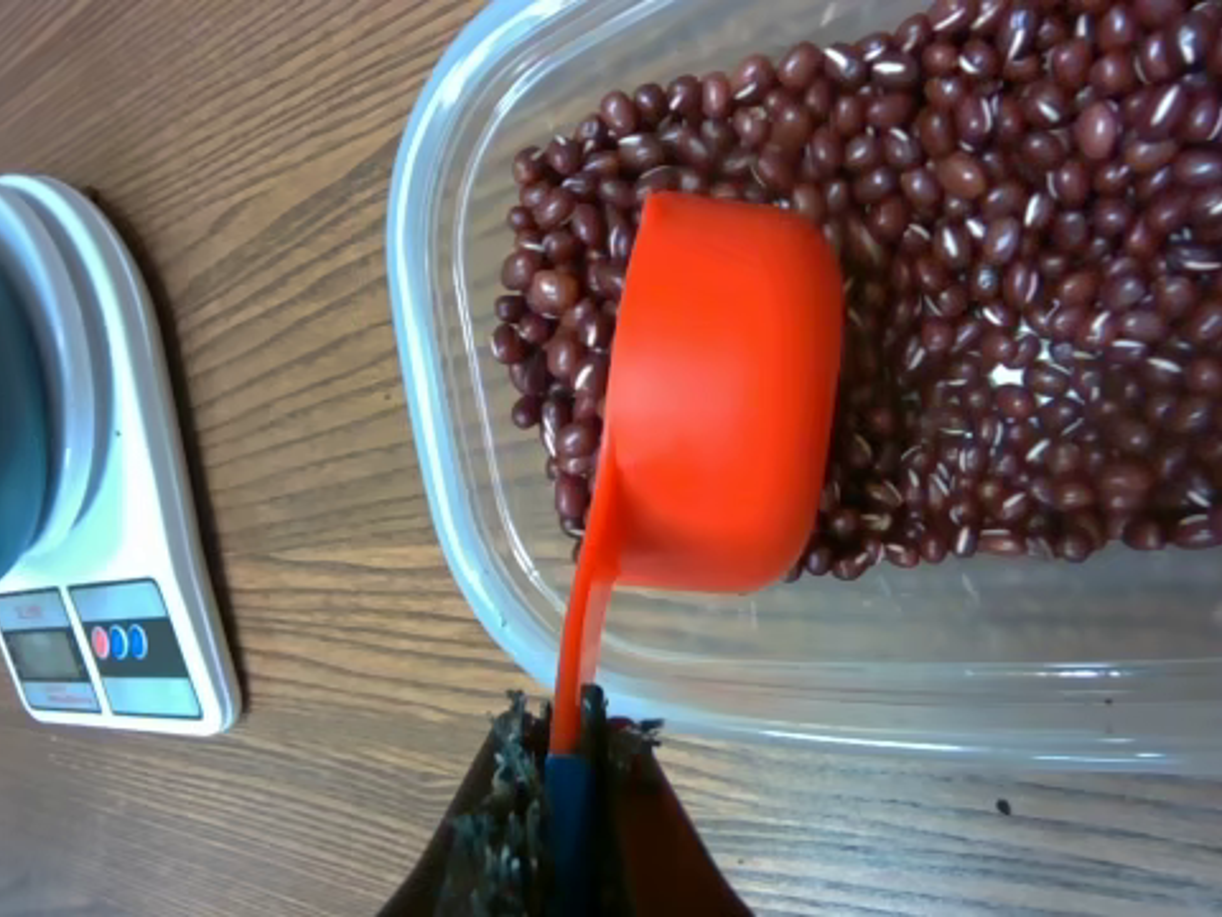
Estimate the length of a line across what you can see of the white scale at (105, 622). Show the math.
Real size: about 21.2 cm
Edge pixels: (8, 177), (130, 726)
Size in pixels = sqrt((130 - 8)^2 + (726 - 177)^2) = 562 px
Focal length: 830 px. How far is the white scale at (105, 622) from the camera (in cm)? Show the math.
Depth = focal length * real size / size in pixels = 830 * 21.2 / 562 = 31.3 cm
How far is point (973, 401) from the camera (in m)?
0.14
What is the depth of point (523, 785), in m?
0.07
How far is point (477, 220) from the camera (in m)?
0.14
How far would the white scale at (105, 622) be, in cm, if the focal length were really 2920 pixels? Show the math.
Depth = focal length * real size / size in pixels = 2920 * 21.2 / 562 = 110.1 cm
